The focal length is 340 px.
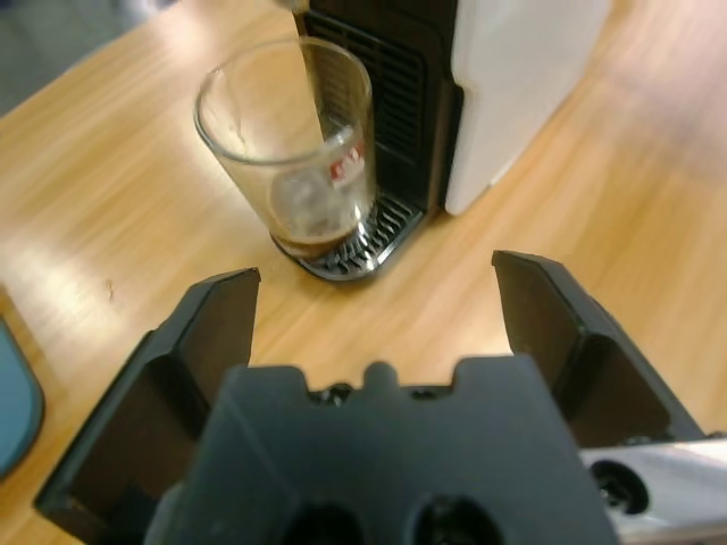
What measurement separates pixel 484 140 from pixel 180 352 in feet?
0.59

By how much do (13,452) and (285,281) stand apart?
182 mm

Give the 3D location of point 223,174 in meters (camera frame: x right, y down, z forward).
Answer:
(-0.119, -0.096, 0.270)

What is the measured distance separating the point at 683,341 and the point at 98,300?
0.37 metres

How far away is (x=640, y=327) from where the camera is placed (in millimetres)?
200

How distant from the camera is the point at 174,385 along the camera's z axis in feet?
0.26

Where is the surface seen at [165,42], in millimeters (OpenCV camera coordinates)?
(-219, -268, 353)

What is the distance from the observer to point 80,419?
0.20m

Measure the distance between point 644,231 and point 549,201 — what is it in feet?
0.21

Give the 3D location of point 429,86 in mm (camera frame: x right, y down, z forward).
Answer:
(25, -88, 142)

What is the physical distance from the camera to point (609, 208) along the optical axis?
23.5 centimetres

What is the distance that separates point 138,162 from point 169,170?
0.03 meters

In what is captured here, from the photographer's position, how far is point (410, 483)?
4.2cm

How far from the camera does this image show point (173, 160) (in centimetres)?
28.0

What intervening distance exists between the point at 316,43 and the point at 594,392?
0.17 meters

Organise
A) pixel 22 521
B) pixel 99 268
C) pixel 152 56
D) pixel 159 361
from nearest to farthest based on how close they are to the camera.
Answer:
pixel 159 361, pixel 22 521, pixel 99 268, pixel 152 56

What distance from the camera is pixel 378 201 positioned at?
218mm

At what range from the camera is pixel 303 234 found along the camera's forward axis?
0.17 meters

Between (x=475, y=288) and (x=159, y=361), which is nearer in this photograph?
(x=159, y=361)

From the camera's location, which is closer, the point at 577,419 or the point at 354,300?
the point at 577,419

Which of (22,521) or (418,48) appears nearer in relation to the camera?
(418,48)

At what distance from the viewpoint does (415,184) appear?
197mm

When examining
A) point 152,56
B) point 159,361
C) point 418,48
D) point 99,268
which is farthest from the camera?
point 152,56
